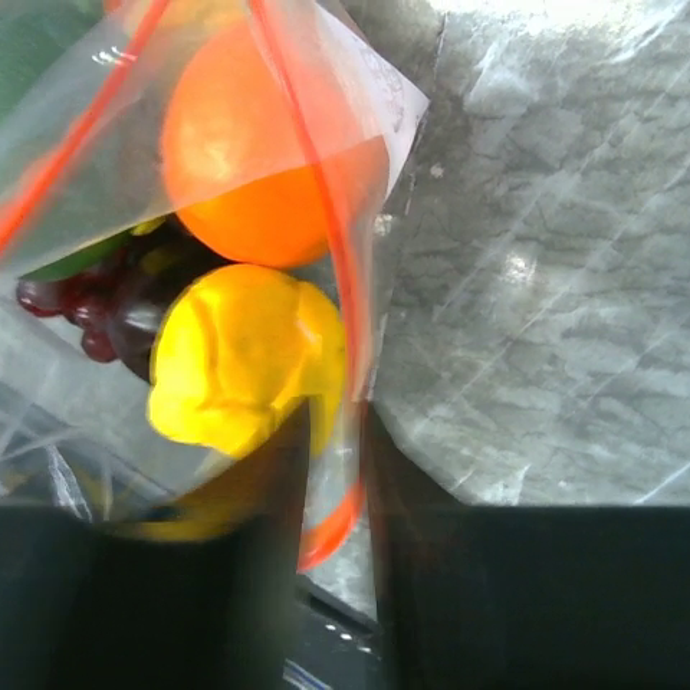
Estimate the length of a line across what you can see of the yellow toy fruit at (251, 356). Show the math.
Real span ≈ 5.8 cm
Edges: (225, 454), (275, 272)
Span in the image = √((275 - 225)² + (454 - 272)²) = 189 px
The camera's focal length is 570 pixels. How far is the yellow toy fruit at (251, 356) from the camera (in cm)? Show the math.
Depth = focal length × real span / span in the image = 570 × 5.8 / 189 = 17.5 cm
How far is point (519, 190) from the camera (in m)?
0.199
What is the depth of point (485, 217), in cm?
20.9
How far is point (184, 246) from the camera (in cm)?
22.8
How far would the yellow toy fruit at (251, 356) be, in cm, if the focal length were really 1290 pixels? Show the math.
Depth = focal length × real span / span in the image = 1290 × 5.8 / 189 = 39.6 cm
